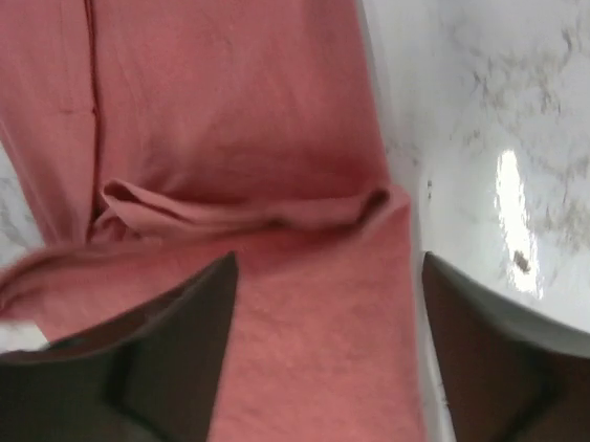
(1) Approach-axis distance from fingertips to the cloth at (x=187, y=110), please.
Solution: 95 millimeters
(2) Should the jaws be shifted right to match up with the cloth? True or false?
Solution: false
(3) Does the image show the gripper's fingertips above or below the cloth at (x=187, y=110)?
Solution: below
